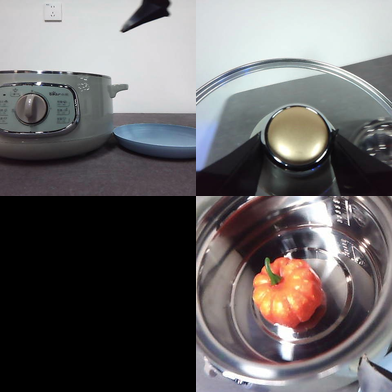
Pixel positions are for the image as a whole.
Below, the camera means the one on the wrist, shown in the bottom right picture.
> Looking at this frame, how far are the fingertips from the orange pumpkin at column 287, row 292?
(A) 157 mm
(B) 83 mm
A
